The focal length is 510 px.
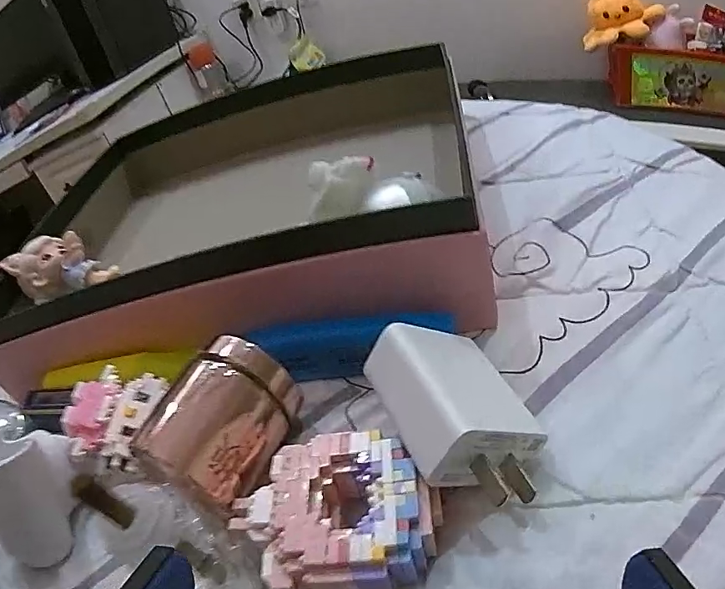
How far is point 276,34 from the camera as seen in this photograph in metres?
1.36

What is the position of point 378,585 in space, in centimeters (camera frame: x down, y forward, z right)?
(7.9, 12.4, 0.3)

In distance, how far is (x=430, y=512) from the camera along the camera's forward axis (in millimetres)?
135

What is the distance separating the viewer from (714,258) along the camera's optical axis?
0.646 feet

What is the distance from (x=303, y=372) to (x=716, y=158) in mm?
1081

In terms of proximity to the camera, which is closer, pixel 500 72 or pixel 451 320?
pixel 451 320

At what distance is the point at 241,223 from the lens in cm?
32.1

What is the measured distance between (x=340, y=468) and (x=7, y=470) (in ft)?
0.42

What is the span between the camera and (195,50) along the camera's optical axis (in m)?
1.33

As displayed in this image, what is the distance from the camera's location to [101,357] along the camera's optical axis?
0.763 ft

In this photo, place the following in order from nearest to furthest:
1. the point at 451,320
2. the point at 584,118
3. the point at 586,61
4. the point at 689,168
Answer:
1. the point at 451,320
2. the point at 689,168
3. the point at 584,118
4. the point at 586,61

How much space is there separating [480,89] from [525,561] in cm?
122.5

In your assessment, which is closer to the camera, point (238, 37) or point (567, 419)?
point (567, 419)

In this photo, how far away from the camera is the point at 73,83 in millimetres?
1432

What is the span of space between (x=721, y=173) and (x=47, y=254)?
1.334 ft

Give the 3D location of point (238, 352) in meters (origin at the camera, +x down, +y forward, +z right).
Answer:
(0.019, 0.173, -0.043)

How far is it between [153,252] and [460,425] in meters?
0.27

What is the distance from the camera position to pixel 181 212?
0.37m

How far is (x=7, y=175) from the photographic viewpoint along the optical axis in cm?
120.6

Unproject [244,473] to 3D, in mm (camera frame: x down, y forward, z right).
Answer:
(57, 158, -40)

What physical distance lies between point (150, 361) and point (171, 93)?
1.31 metres

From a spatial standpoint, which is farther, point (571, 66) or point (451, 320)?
point (571, 66)

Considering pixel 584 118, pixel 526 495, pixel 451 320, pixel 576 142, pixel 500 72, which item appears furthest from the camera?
pixel 500 72
